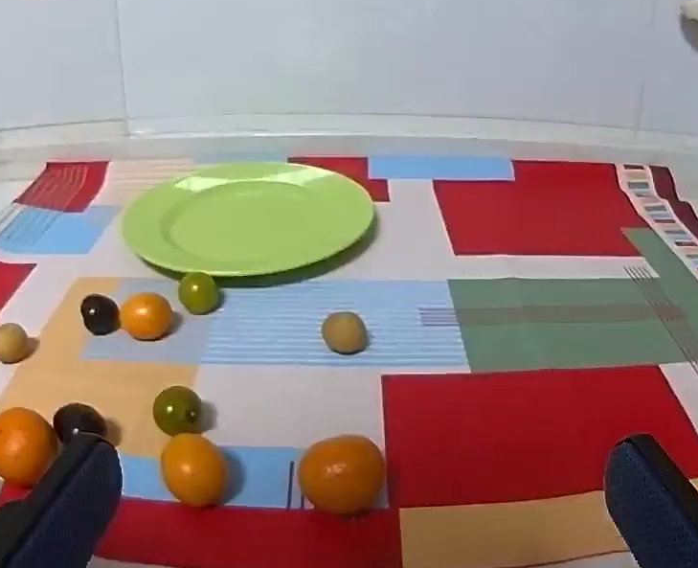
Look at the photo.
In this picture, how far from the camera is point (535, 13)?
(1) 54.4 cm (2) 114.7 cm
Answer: (1) 54.4 cm
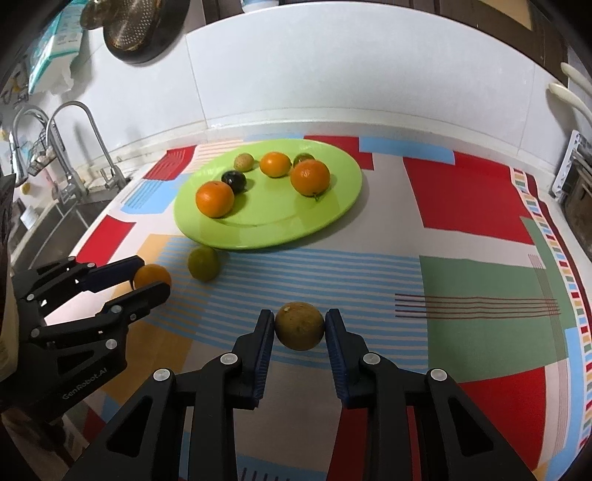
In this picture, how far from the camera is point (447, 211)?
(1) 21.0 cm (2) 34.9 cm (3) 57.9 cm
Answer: (1) 21.0 cm
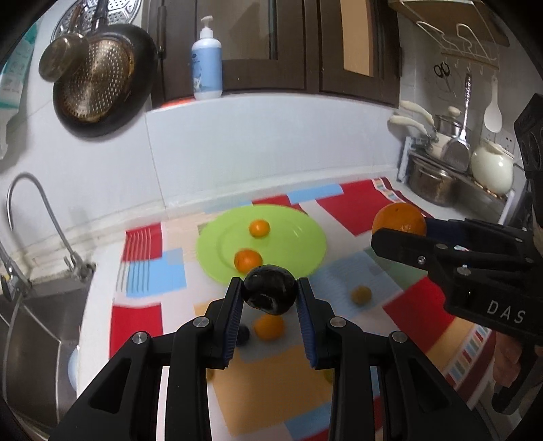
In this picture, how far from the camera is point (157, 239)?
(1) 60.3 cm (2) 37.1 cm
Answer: (2) 37.1 cm
